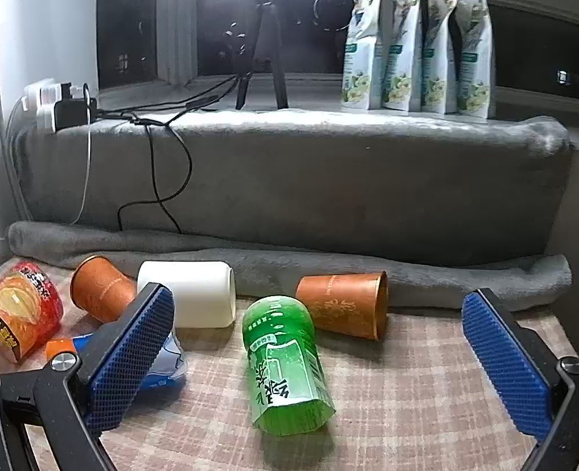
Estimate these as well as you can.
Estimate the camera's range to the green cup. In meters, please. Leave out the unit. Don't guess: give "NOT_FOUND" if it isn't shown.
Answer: 0.250
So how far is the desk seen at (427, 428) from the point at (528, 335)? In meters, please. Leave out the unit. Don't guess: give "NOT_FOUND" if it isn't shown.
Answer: 0.217
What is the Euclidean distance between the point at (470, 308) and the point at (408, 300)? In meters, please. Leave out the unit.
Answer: 0.276
